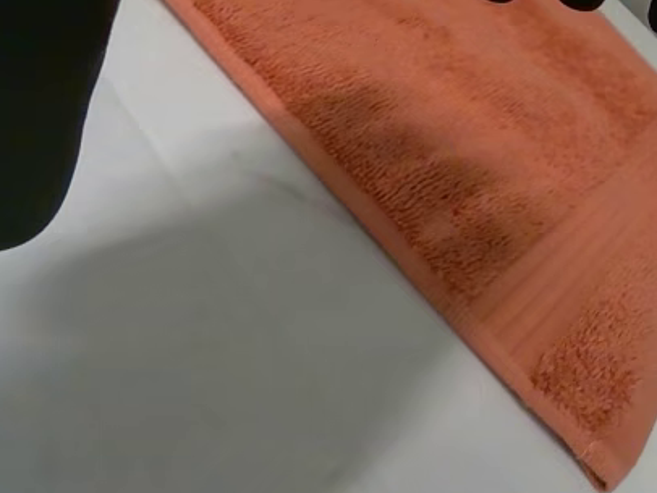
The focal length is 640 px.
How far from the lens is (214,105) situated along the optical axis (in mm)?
202

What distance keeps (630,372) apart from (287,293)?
13.1cm

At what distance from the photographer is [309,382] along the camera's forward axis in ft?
0.543

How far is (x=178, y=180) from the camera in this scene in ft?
0.595

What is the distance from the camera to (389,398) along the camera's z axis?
17.2 cm

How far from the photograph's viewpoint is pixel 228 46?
0.720 feet

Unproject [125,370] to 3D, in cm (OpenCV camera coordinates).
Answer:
(-4.4, 2.7, 14.8)

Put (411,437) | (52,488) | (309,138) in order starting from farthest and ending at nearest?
(309,138) → (411,437) → (52,488)

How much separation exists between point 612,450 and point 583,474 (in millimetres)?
17

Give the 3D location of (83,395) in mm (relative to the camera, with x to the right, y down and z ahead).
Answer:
(-51, 31, 142)

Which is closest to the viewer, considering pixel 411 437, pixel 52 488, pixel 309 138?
pixel 52 488

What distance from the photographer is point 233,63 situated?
21.7cm

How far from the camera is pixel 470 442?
175mm

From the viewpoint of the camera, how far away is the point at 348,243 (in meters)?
0.196

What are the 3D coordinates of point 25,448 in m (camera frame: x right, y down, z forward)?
(-0.059, 0.039, 0.133)

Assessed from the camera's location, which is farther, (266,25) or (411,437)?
(266,25)

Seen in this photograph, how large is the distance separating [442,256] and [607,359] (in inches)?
2.81

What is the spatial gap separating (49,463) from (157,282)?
46 millimetres

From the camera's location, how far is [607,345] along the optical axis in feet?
0.735

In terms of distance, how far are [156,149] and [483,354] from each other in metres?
0.114

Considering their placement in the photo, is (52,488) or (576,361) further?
(576,361)

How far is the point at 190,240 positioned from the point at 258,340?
1.27 inches

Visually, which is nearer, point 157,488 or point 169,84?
point 157,488
